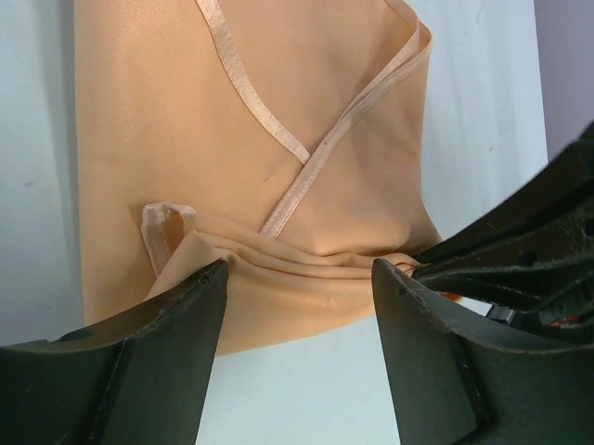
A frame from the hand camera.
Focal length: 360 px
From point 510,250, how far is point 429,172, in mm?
129 mm
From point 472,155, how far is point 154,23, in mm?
326 mm
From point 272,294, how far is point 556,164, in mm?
143 mm
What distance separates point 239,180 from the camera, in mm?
164 mm
